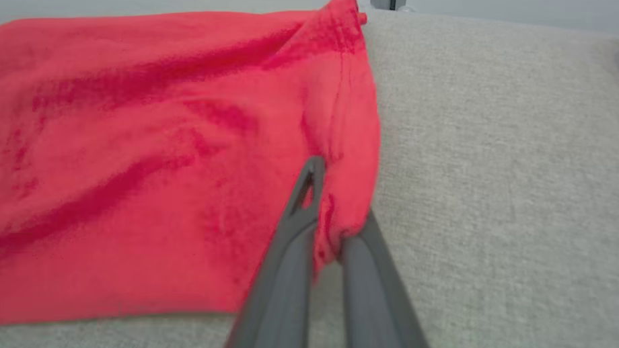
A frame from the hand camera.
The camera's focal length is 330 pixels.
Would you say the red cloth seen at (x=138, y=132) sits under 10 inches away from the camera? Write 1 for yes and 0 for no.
1
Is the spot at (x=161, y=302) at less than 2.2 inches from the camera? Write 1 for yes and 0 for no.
0
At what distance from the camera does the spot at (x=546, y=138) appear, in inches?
6.4
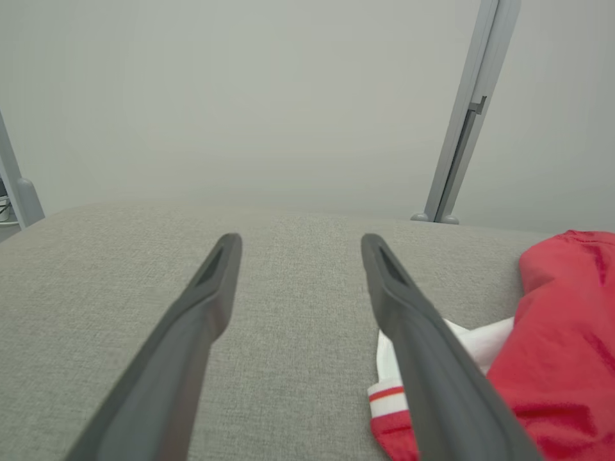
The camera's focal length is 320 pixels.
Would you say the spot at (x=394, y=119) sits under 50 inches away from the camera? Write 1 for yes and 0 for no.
1
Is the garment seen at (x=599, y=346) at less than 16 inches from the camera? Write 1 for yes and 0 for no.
1
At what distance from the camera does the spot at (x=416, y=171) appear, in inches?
26.0
